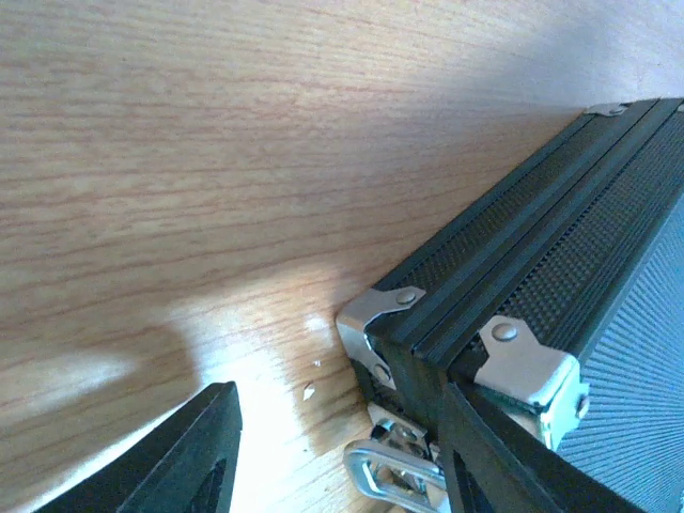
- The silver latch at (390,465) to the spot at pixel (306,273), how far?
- 5.8 centimeters
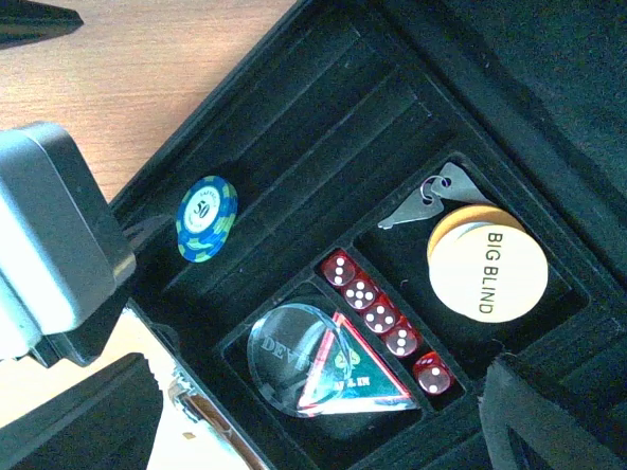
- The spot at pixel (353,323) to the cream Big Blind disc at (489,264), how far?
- 7.5 centimeters
